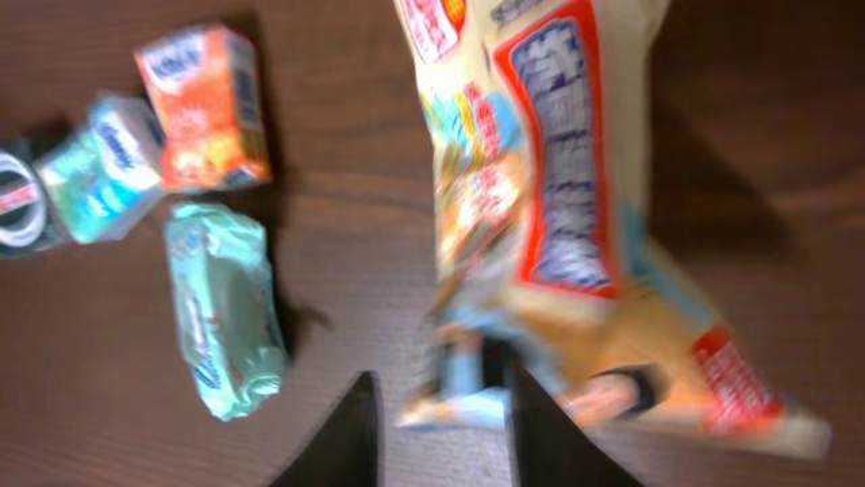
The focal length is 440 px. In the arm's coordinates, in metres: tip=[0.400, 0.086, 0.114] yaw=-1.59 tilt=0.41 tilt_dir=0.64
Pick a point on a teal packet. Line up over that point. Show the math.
Teal packet: pixel (233, 346)
Going straight down, the gripper lands at: (437, 385)
Error right in the image ≈ -0.124 m
Error up in the image ≈ -0.030 m (measured parallel to the ground, though from here the point appears above the landing spot)
Image right, in the arm's axes = (cos(yaw), sin(yaw)) = (cos(-1.59), sin(-1.59)) = (-0.019, -1.000)
Image up, in the arm's axes = (-sin(yaw), cos(yaw)) = (1.000, -0.019)
Move = error right × image right + error up × image up = -0.124 × (-0.019, -1.000) + (-0.030) × (1.000, -0.019) = (-0.028, 0.125) m
Target = tip + move = (0.400, 0.086) + (-0.028, 0.125) = (0.372, 0.211) m
Distance to move = √((-0.028)² + 0.125²) = 0.128 m
Lined up before moving (within 0.02 m)? 0.128 ≥ 0.02, so no
